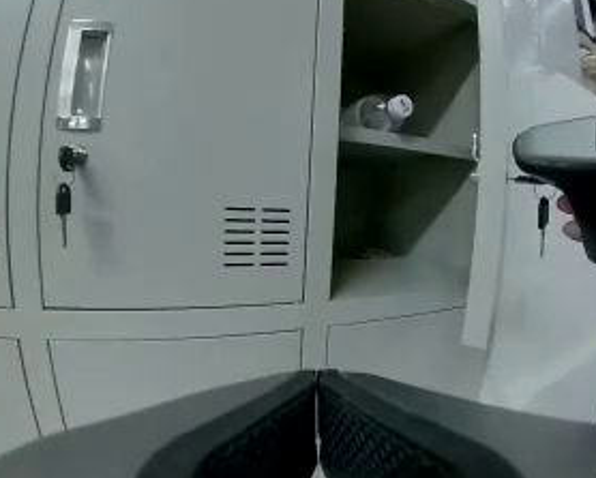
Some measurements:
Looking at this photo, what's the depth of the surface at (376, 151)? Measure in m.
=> 0.476 m.
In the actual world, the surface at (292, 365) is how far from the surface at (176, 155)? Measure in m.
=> 0.253 m.
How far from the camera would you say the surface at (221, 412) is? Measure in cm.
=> 8.3 cm.
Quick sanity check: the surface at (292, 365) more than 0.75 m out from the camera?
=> No.
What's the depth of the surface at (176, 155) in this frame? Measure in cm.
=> 28.5 cm.
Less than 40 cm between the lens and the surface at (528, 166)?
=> Yes.
